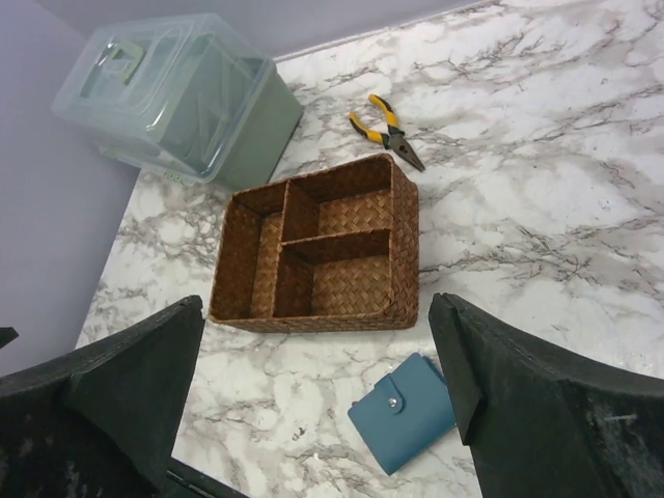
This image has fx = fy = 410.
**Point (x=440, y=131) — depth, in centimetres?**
53.5 centimetres, roughly.

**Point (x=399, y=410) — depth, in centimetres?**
41.2 centimetres, roughly.

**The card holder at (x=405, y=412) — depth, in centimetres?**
41.3 centimetres, roughly.

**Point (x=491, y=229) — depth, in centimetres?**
45.5 centimetres, roughly.

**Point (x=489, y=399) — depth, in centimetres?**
10.3 centimetres, roughly.

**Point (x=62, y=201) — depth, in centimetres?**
83.9 centimetres, roughly.

